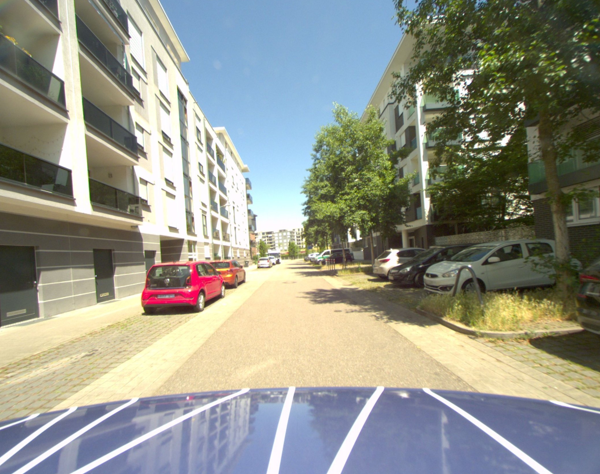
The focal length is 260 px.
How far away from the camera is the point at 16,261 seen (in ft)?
22.8

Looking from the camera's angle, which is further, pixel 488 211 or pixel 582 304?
pixel 488 211

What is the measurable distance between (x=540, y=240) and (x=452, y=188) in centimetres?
723

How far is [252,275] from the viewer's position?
71.8 ft

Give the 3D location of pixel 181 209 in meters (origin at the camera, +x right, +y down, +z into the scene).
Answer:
(-8.27, -1.89, 18.16)

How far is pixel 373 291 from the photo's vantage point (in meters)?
10.8

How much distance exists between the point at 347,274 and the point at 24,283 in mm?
14800

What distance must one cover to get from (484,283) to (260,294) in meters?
7.85

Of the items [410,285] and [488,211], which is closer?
[410,285]

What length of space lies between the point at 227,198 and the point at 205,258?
12.1 metres

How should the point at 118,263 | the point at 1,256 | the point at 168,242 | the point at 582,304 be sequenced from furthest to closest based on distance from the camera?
1. the point at 168,242
2. the point at 118,263
3. the point at 1,256
4. the point at 582,304

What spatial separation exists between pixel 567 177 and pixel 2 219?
17726 mm

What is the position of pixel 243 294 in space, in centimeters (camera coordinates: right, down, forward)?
(-254, 256, 1143)

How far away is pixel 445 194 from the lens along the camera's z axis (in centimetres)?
1835

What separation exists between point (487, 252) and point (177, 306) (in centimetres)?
868

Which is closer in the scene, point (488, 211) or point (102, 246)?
point (102, 246)

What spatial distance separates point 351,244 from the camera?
4709 cm

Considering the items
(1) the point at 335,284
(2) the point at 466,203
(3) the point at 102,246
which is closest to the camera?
(3) the point at 102,246

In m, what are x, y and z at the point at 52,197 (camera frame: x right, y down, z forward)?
(-7.26, -1.15, 7.55)

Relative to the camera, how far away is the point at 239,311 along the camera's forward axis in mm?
7841

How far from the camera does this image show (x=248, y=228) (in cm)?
4685

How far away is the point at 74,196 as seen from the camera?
331 inches

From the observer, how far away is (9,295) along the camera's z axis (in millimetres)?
6670
